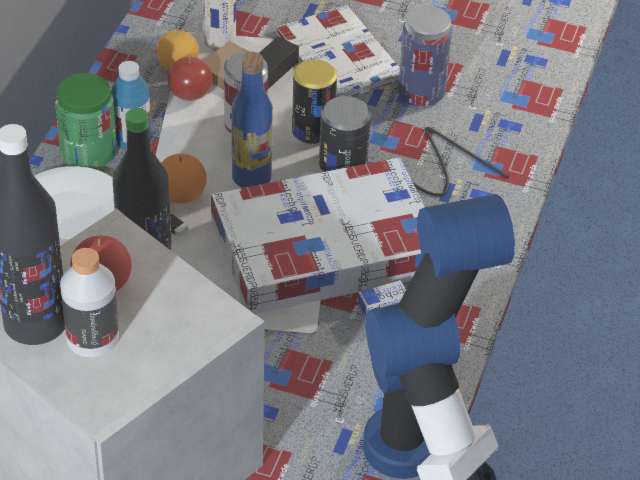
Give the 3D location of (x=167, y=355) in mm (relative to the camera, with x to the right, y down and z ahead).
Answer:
(-178, 135, 2094)

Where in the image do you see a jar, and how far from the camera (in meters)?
[424, 55], 2.752 meters

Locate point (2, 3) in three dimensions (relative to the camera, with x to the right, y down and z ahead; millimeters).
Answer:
(-512, -382, 2899)

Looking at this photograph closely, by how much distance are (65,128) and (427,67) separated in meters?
0.563

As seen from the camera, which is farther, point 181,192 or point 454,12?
point 454,12

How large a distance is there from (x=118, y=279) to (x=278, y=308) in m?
0.444

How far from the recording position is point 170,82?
2.792 meters

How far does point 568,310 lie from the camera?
3619mm

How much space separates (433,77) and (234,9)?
342 millimetres

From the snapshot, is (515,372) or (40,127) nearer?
(40,127)

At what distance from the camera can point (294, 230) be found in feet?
8.390

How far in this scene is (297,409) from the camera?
2.406 metres

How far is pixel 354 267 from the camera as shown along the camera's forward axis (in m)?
2.512

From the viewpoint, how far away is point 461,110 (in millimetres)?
2830

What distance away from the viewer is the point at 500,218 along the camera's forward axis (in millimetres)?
1883

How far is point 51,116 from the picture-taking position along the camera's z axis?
3.233 meters

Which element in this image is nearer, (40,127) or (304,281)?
(304,281)

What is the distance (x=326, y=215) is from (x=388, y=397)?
40.3 centimetres
